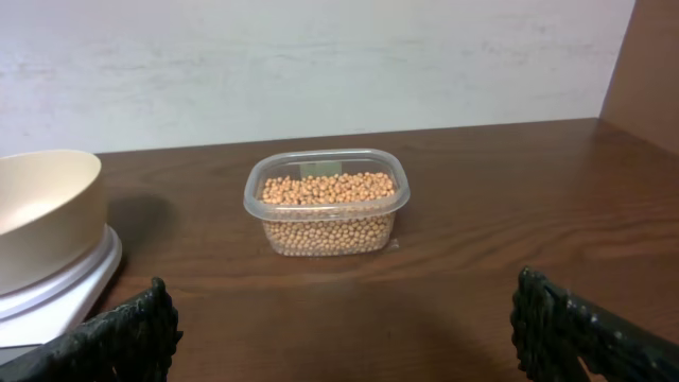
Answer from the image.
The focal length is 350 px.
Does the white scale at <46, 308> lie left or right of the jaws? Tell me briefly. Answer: Looks like left.
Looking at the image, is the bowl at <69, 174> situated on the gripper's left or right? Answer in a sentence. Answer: Pretty sure it's left.
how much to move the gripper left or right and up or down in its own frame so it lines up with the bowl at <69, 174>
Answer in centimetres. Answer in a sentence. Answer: The alignment correction needed for the bowl at <69, 174> in the tool frame is 27.8 cm to the left and 6.2 cm down.
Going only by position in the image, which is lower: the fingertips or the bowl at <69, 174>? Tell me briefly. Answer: The fingertips are lower in the image.
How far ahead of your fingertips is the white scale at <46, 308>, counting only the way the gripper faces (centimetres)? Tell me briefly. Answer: Close to 14.2 cm.
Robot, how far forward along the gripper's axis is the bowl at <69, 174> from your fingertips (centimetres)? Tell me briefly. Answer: Around 25.3 cm to go.
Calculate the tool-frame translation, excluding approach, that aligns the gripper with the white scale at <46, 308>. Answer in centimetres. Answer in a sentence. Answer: Move the gripper 24.0 cm to the left and 13.5 cm down.
